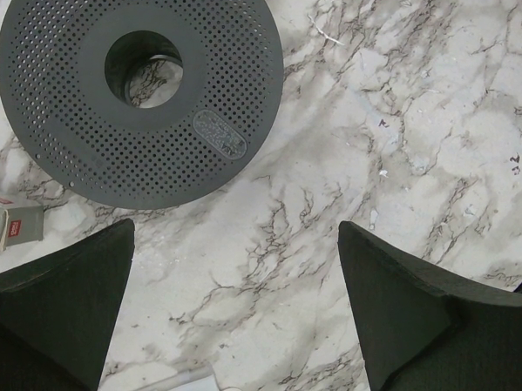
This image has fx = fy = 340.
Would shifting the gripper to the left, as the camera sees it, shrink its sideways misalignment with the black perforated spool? Yes
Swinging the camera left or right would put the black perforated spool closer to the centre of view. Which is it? Left
